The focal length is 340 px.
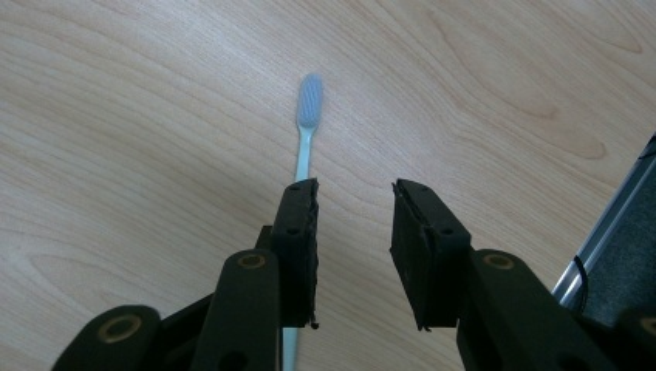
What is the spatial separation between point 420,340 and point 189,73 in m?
0.202

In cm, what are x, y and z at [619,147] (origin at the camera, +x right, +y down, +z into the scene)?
(18.3, -2.3, 20.9)

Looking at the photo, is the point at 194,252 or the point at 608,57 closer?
the point at 194,252

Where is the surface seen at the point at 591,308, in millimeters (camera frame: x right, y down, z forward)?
(711, 332, 897)

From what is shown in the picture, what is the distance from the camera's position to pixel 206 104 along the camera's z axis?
0.583 ft

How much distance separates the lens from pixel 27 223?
0.563 feet

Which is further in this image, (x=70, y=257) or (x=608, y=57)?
(x=608, y=57)

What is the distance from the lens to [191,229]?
0.181 meters

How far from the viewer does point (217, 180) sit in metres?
0.181

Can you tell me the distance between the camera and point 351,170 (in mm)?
190

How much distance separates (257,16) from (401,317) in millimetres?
189

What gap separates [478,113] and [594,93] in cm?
7.7

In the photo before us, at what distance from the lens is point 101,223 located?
176 mm

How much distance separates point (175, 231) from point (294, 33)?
12.4cm

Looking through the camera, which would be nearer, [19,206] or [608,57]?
[19,206]

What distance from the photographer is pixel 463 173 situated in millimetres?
198

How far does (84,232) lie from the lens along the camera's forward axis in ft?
0.574
